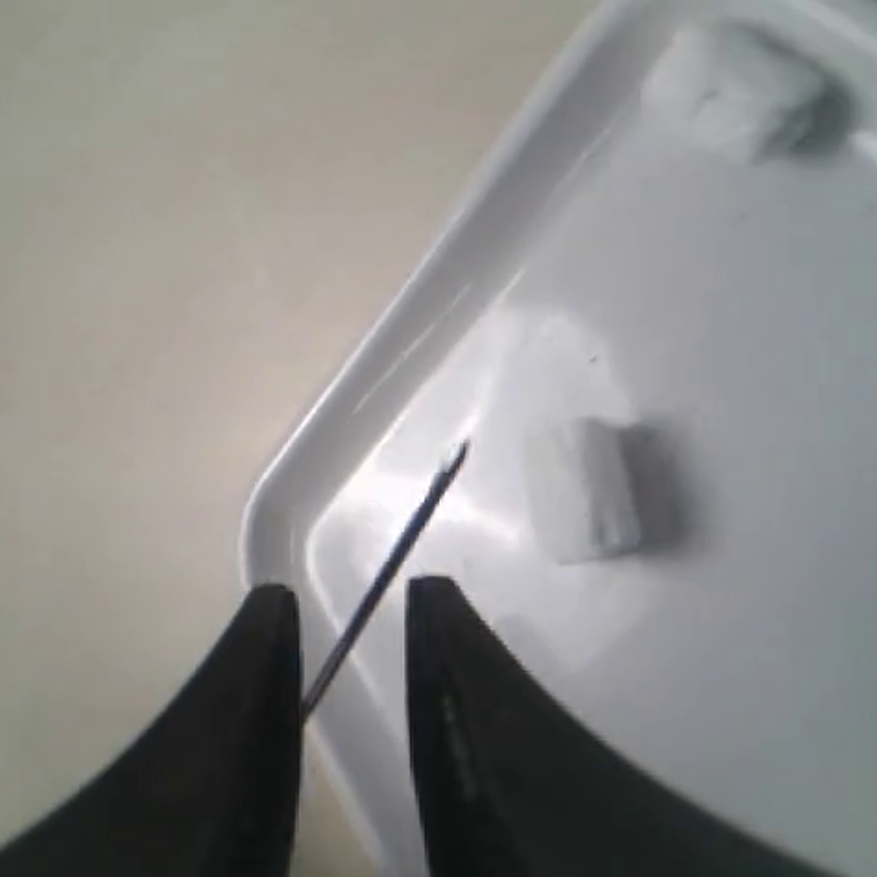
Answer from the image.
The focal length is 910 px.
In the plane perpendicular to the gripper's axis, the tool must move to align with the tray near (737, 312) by 7.2 cm to the right and 3.0 cm up.
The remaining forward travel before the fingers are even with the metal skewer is 9.6 cm.
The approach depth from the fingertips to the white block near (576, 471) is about 6.0 cm.
